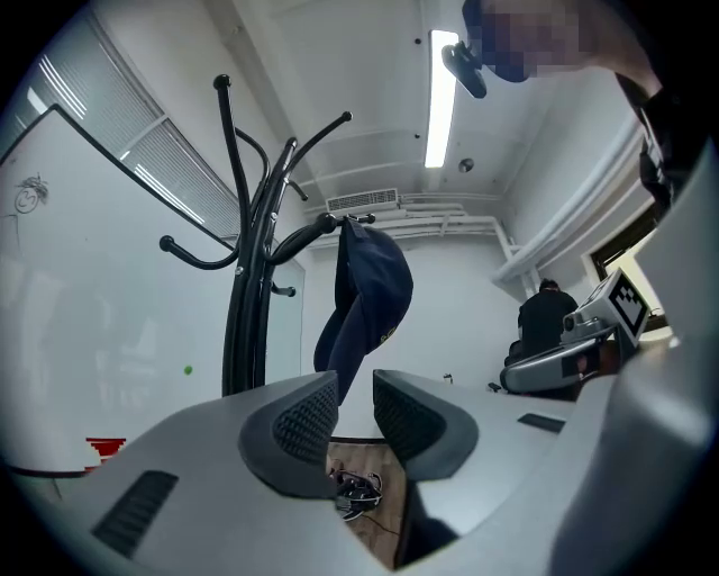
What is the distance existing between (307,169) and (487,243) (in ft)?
9.839

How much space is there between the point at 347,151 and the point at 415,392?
8.122 ft

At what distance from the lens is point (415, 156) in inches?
71.41

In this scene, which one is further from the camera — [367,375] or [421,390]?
[367,375]

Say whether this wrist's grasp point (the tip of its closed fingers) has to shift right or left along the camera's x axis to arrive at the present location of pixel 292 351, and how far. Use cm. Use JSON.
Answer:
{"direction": "left", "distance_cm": 75.4}

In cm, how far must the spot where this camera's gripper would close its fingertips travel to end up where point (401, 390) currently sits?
4.2

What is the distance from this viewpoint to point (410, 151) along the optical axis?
1.747 metres

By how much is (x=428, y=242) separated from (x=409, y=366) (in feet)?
6.059

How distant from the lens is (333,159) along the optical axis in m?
1.882

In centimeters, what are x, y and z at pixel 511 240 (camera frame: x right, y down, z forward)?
(227.8, -71.6, 193.7)

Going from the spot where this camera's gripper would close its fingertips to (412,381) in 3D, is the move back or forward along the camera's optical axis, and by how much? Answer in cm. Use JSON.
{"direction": "back", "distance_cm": 3.5}

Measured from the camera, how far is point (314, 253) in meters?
2.743

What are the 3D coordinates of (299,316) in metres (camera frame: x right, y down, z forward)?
(-0.741, 0.360, 2.113)

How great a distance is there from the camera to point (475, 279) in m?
2.195

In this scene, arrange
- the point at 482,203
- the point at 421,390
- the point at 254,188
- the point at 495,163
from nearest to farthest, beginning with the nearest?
the point at 421,390 < the point at 254,188 < the point at 495,163 < the point at 482,203

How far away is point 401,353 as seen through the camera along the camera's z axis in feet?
6.476

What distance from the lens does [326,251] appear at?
108.09 inches

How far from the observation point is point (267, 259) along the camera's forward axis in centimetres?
19.9

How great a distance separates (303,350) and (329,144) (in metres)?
2.603

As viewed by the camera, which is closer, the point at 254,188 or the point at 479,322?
the point at 254,188

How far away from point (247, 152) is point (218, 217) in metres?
0.805

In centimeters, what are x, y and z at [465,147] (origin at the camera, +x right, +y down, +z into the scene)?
(135.7, -176.0, 153.8)

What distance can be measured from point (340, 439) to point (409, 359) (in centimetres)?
142.4

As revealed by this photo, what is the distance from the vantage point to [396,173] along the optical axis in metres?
2.085

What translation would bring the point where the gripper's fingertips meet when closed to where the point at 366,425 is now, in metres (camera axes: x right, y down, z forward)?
(0.113, 1.599, 1.611)

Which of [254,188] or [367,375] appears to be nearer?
[254,188]

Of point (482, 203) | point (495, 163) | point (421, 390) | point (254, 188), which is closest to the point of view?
point (421, 390)
